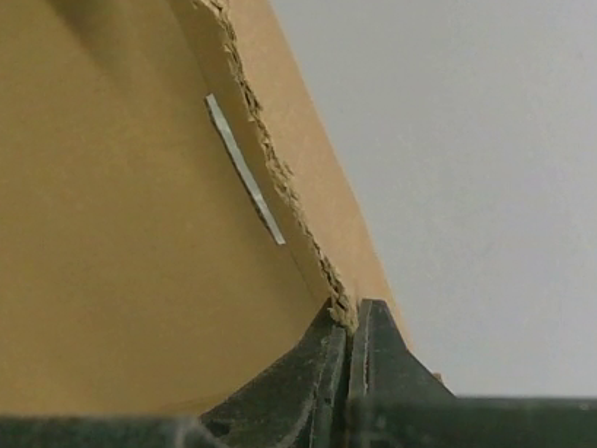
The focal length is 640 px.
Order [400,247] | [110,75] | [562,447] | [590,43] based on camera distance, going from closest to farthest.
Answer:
[562,447], [110,75], [590,43], [400,247]

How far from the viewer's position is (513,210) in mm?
504

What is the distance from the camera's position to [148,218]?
247 millimetres

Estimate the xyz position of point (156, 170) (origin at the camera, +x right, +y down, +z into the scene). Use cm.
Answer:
(-5.0, -1.9, 23.8)

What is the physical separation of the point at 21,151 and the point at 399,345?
19.3cm

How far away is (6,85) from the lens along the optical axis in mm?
240

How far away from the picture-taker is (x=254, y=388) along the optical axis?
3.57 inches

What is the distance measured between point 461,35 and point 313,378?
0.407 m

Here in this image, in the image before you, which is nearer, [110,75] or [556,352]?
[110,75]

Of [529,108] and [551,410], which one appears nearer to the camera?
[551,410]

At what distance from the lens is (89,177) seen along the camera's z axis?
0.247 metres

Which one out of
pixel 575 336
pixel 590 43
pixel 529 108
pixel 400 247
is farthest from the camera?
pixel 400 247

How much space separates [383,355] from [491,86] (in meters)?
0.398

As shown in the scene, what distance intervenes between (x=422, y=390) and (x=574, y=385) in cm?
55.4

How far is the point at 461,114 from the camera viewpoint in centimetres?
48.3

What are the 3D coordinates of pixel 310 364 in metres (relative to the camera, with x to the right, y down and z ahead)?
(0.002, 0.022, 0.099)

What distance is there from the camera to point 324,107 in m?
0.556

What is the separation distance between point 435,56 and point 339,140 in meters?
0.129

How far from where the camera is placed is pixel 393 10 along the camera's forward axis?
47.0cm

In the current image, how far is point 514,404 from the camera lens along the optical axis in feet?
0.107

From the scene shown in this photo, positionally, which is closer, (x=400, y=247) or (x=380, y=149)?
(x=380, y=149)

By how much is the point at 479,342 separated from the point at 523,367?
48 millimetres

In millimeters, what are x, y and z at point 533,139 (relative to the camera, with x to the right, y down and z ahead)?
(177, -64, 460)
